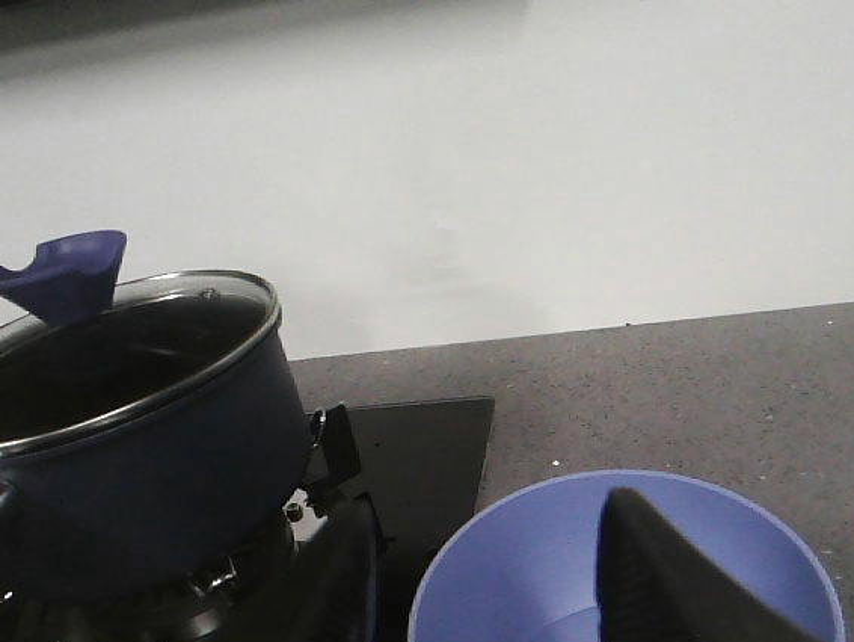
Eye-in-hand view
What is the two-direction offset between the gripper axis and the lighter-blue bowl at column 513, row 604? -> 0.5 in right / 6.0 in down.
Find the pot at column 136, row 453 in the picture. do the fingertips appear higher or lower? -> Lower.
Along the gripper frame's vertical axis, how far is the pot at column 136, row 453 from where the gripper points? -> 2.9 in down.
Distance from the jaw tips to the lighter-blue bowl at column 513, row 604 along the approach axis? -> Approximately 6.7 in.
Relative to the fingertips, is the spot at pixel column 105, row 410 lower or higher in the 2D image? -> Higher.
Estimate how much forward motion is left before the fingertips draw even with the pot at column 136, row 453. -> Approximately 6.6 in.
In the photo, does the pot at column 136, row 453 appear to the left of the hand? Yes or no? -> Yes.
